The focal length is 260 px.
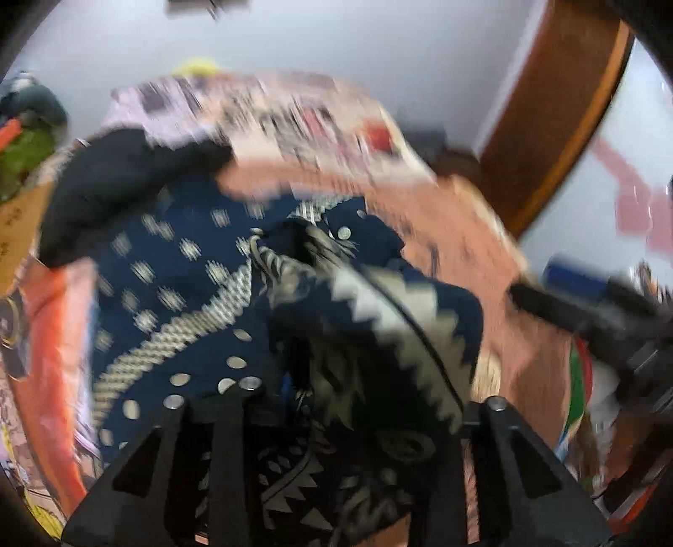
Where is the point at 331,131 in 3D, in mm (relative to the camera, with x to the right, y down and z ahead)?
(-13, -306, 507)

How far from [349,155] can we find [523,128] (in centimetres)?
183.3

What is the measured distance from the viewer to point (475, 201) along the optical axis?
1.144 ft

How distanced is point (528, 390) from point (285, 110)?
2.069 ft

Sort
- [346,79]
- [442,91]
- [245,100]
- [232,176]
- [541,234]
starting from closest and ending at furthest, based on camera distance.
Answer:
1. [232,176]
2. [245,100]
3. [541,234]
4. [346,79]
5. [442,91]

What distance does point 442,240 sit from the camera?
0.280 meters

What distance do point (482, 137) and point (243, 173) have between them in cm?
223.4

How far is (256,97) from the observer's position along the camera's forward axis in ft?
1.530

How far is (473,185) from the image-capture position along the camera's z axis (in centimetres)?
165.8

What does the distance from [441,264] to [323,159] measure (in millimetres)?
235

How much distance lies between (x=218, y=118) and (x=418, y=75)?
1.445 meters

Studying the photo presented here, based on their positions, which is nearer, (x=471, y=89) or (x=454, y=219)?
(x=454, y=219)

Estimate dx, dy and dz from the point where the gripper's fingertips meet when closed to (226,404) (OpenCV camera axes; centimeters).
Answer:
(-3.2, 0.5, -6.7)

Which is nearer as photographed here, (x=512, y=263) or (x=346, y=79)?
(x=512, y=263)

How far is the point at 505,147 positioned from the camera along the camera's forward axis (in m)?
1.545

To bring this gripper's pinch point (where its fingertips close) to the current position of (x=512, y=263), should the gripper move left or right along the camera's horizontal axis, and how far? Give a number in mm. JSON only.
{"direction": "right", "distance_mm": 202}

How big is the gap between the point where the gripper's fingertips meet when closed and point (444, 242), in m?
0.201

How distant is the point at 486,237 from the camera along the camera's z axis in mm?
279

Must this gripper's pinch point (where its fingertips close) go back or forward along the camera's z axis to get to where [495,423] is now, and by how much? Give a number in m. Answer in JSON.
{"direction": "back", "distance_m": 0.075}

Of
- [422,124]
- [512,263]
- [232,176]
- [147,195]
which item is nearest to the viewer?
[147,195]

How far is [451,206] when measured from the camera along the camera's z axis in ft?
1.080

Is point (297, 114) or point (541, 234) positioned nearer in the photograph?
point (297, 114)

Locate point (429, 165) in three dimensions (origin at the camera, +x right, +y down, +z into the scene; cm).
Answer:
(59.6, -68.7, 150.0)

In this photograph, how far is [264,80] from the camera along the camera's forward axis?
491 millimetres

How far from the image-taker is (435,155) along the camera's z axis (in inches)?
56.76

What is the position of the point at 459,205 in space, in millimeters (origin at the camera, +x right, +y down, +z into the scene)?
(173, -93, 330)

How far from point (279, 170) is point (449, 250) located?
0.230 meters
